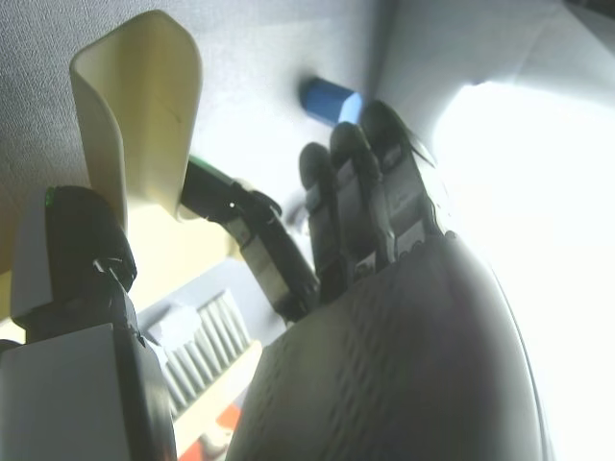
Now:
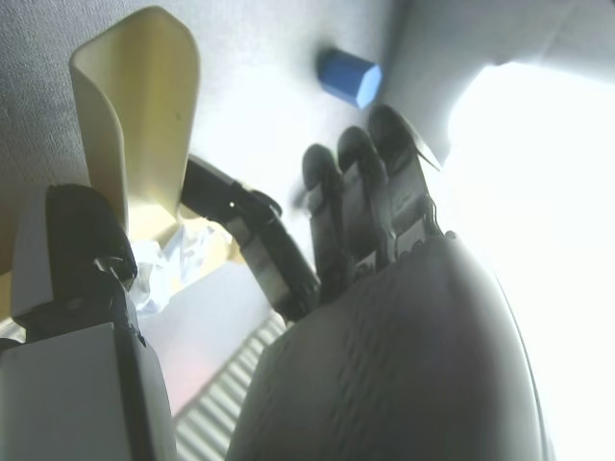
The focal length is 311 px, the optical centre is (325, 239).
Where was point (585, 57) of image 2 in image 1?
[557, 76]
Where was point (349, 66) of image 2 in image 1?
[330, 95]
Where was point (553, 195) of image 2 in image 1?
[538, 205]
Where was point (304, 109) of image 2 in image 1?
[290, 135]
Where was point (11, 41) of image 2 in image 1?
[14, 109]
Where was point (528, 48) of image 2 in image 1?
[503, 68]
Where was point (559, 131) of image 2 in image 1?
[538, 145]
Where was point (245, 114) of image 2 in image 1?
[232, 146]
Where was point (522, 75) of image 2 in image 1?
[499, 93]
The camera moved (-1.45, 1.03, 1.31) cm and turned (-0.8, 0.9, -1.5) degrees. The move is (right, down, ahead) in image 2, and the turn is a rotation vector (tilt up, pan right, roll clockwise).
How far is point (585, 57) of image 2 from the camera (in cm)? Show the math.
In image 1: (557, 76)
Lens distortion: too large to triangulate
Depth by eye ≈ 22.8 cm
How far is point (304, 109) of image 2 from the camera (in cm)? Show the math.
In image 1: (290, 135)
Lens distortion: small
Without the rotation = (290, 135) rotated by (0.8, -0.9, 1.5) degrees = (288, 129)
Shift in y = 129 - 109 = 20 px
Pixels from centre = 129 - 239 = -110 px
Depth = (focal length * move down - pixels from centre * move ahead) / shift = (311 * 1.03 - (-110) * 1.31) / 20 = (320.33 - (-144.1)) / 20 = 464.43 / 20 = 23.2 cm
